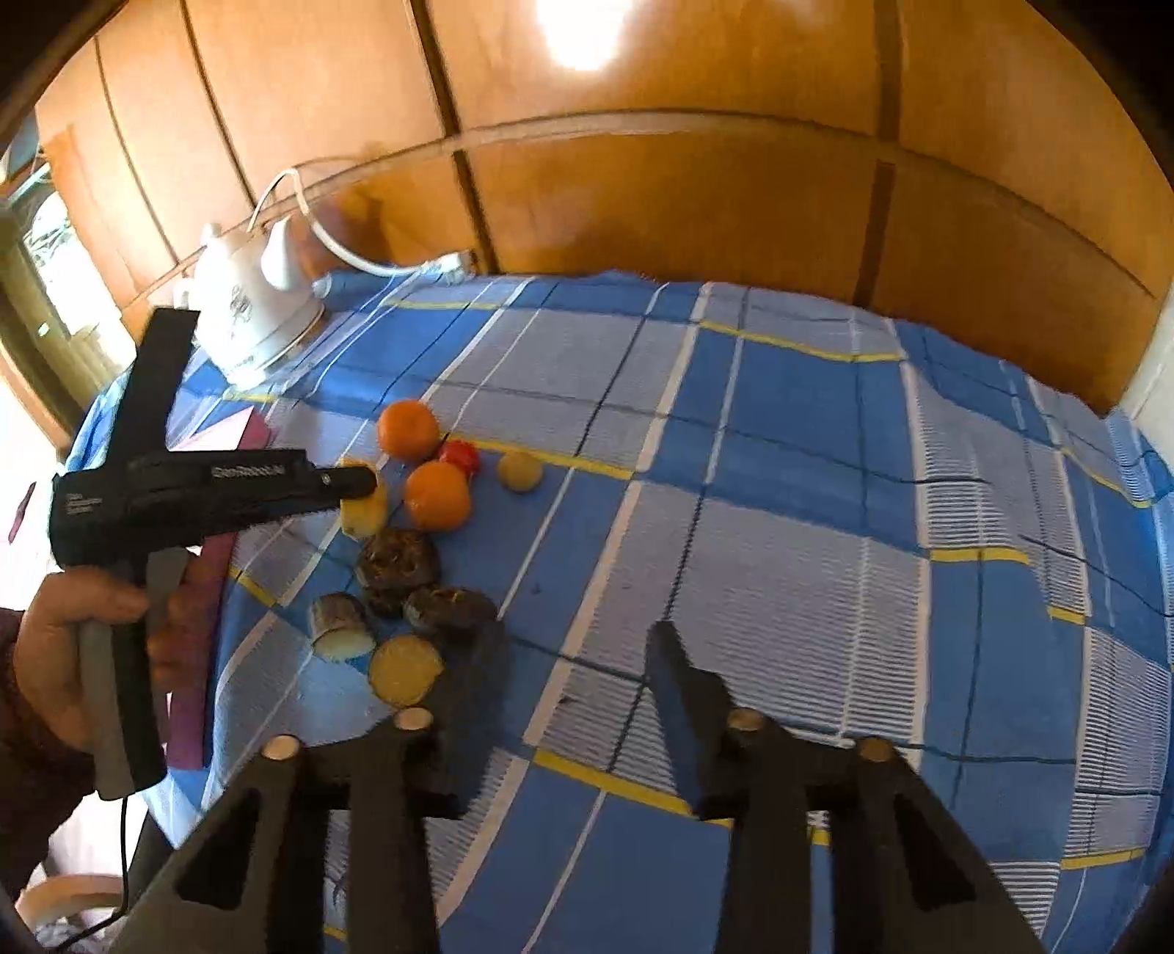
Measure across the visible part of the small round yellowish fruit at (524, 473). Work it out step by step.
Actual size ≈ 2.5 cm
Edges: (499, 461), (539, 481)
Size in pixels = sqrt((539 - 499)^2 + (481 - 461)^2) = 45 px
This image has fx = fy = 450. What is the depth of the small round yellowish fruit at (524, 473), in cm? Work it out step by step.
Distance = focal length * actual size / size in pixels = 450 * 2.5 / 45 = 25.0 cm
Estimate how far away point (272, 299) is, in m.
0.354
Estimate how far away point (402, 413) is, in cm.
26.3
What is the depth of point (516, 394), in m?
0.304
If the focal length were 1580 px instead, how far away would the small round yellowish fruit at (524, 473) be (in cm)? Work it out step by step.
Distance = focal length * actual size / size in pixels = 1580 * 2.5 / 45 = 87.8 cm
